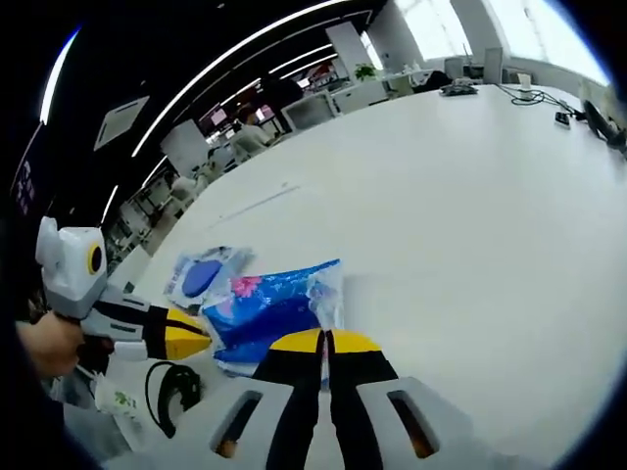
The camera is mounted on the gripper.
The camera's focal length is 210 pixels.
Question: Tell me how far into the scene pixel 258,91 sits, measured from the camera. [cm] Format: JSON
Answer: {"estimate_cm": 249.7}

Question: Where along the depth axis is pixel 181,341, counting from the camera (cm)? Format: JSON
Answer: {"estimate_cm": 13.1}

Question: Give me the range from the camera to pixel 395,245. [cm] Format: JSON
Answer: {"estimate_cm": 19.0}

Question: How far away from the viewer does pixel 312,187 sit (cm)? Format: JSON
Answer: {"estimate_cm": 36.2}

